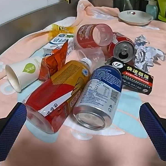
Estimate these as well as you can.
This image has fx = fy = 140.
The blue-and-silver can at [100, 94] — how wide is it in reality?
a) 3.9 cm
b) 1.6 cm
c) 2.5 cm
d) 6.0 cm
d
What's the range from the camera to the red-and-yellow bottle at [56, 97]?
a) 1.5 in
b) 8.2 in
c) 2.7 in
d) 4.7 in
b
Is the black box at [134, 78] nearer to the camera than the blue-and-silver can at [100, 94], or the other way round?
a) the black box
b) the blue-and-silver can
b
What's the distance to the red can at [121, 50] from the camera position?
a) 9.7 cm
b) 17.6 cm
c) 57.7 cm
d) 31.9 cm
d
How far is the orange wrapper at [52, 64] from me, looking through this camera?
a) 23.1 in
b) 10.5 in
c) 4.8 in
b
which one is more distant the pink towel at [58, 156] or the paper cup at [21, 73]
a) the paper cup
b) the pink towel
a
